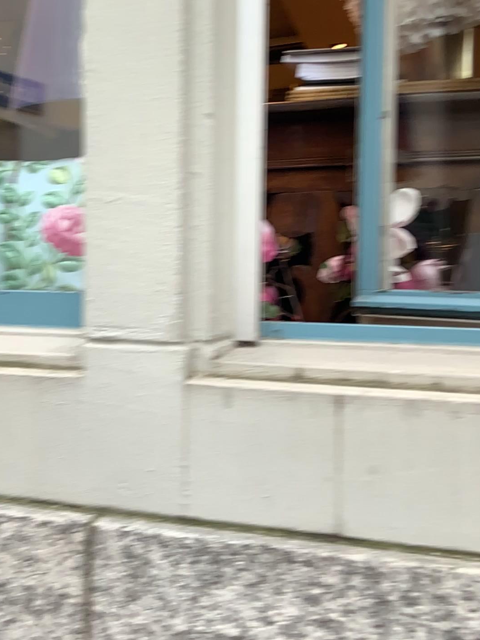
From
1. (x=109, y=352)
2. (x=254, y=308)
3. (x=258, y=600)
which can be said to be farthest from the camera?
(x=254, y=308)

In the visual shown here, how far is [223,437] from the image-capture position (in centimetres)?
73

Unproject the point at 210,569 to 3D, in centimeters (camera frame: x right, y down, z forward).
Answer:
(-3, 24, 72)

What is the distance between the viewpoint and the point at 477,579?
2.12 feet

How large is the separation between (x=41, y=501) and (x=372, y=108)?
0.89 metres

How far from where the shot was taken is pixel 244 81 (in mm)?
791

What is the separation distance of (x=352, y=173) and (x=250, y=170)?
674 mm

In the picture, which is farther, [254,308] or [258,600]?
[254,308]

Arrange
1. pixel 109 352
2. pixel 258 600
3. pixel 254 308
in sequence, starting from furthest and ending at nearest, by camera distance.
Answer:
1. pixel 254 308
2. pixel 109 352
3. pixel 258 600

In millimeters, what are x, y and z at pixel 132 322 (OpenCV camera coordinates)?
(-119, 2, 800)

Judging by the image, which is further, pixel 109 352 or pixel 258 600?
pixel 109 352

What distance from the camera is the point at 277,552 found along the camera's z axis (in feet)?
2.31

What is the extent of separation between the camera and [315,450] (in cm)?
70

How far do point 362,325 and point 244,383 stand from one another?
0.79 feet

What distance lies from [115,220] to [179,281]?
98mm

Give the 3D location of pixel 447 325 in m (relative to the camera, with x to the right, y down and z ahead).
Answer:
(0.32, 0.01, 1.12)

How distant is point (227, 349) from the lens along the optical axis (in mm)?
804

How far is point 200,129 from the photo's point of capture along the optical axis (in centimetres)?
77

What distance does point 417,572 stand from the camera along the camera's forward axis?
66cm

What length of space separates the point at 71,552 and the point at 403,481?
0.35m

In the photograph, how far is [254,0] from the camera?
0.79m

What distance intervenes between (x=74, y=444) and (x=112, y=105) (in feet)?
1.18
